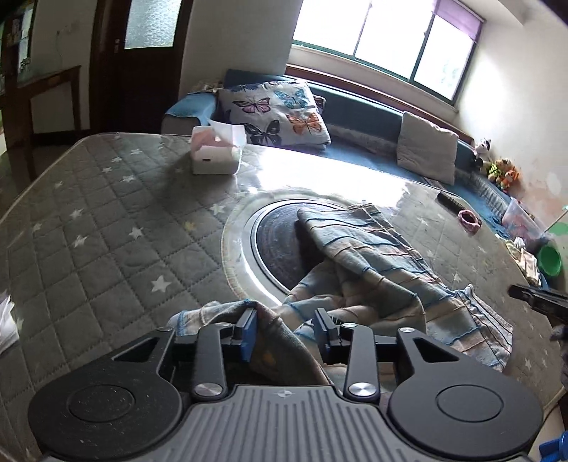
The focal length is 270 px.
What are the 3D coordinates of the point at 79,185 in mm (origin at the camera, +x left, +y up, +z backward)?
(376, 116, -359)

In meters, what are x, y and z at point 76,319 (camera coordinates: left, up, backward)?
(0.225, -0.075, -0.208)

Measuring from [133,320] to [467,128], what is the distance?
10.636 feet

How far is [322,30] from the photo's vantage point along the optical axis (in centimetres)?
190.5

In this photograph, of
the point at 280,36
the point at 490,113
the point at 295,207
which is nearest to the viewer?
the point at 295,207

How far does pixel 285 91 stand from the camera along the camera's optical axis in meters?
1.46

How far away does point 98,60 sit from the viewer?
1327 millimetres

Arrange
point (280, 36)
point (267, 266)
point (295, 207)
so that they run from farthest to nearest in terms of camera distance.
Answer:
1. point (280, 36)
2. point (295, 207)
3. point (267, 266)

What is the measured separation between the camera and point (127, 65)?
4.968ft

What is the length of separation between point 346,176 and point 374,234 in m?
0.21

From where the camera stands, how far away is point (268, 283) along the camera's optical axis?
0.32 meters

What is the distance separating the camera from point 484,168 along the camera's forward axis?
185.9 cm

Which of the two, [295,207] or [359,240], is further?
[295,207]

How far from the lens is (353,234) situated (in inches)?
15.24

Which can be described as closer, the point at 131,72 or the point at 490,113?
the point at 131,72

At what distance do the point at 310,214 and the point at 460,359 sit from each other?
1.158 ft

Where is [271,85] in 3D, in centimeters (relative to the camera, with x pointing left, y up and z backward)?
(9.3, 104.0, -144.8)

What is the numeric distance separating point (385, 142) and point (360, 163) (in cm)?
47.0

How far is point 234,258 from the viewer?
13.10 inches

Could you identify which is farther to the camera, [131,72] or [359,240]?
[131,72]

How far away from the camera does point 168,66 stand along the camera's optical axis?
5.153 ft

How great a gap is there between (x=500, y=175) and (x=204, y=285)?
8.431ft

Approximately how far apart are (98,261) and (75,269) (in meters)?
0.04
